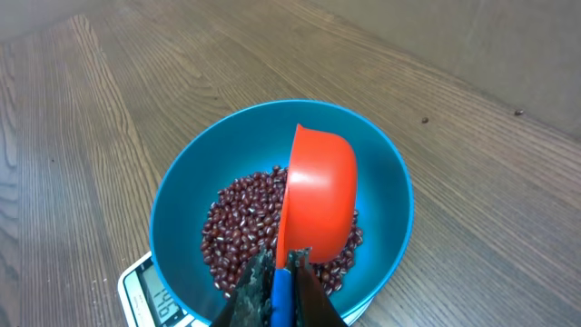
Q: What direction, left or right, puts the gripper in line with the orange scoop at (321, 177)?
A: right
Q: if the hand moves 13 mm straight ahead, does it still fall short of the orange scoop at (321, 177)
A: yes
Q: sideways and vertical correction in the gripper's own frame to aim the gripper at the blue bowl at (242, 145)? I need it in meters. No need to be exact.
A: left: 0.04 m, down: 0.02 m
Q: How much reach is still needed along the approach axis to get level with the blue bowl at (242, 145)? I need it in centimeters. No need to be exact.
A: 17 cm
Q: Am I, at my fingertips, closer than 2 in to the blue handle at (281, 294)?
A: yes
